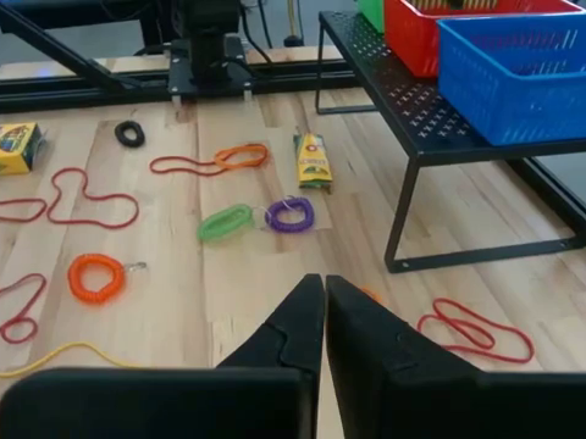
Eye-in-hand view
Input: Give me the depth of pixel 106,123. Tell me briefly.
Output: In camera coordinates, pixel 106,123 has a depth of 55.2 cm.
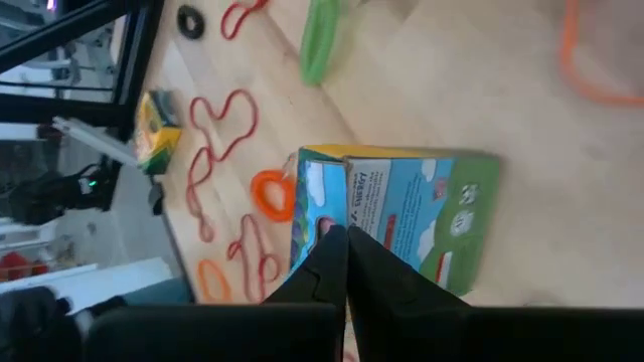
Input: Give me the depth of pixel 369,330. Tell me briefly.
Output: In camera coordinates, pixel 369,330 has a depth of 7.4 cm.
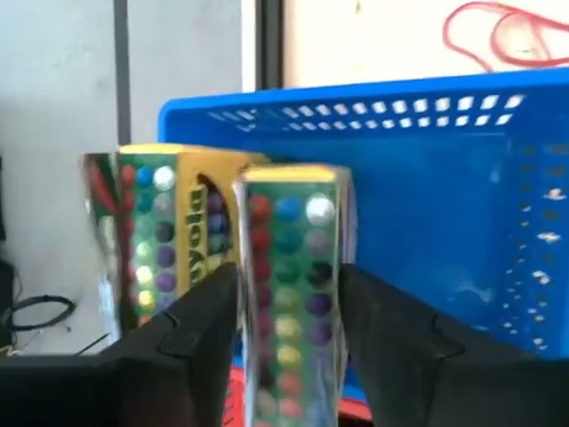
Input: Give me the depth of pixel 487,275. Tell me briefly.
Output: In camera coordinates, pixel 487,275 has a depth of 17.2 cm.
